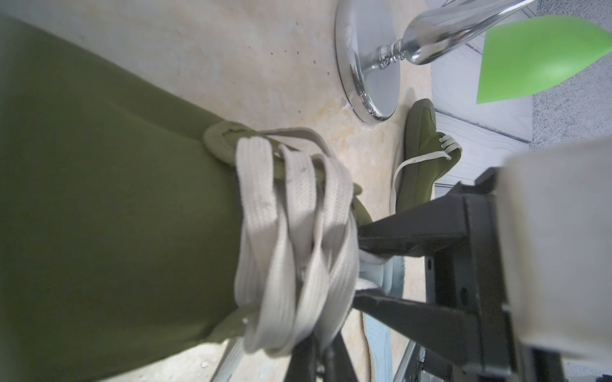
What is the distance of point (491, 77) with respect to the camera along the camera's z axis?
0.258 meters

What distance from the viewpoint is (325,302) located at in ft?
0.265

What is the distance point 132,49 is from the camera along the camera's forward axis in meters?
0.105

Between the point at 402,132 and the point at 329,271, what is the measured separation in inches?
15.75

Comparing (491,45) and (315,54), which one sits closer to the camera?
(315,54)

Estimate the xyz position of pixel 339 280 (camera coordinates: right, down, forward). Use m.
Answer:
(0.011, 0.029, 0.082)

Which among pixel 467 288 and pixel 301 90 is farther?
pixel 301 90

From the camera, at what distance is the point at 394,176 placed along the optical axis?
372 millimetres

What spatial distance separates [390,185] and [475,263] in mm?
303

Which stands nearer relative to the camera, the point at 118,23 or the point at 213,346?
the point at 118,23

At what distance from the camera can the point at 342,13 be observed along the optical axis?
0.236m

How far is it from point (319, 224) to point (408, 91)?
458 mm

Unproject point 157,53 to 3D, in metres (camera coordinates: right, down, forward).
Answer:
(-0.082, -0.072, 0.113)

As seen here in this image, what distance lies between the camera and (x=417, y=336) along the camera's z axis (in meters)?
0.107

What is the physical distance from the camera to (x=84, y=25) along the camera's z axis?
9.3 cm

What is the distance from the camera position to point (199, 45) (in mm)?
129

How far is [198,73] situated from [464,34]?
25.4 centimetres

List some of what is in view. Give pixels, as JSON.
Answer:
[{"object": "pale blue insole", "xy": [381, 273]}]
